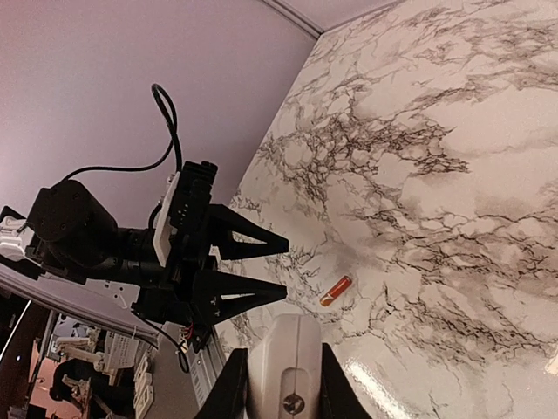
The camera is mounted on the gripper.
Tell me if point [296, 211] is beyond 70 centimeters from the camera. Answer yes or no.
No

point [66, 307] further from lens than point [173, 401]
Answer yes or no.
Yes

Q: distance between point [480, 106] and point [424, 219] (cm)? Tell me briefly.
The segment joining point [480, 106] and point [424, 219] has a length of 13.2 centimeters.

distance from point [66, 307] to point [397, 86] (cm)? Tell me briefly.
The distance separating point [66, 307] and point [397, 86] is roughly 95.0 centimeters.

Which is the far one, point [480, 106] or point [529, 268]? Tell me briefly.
Out of point [480, 106] and point [529, 268], the one further from the camera is point [480, 106].

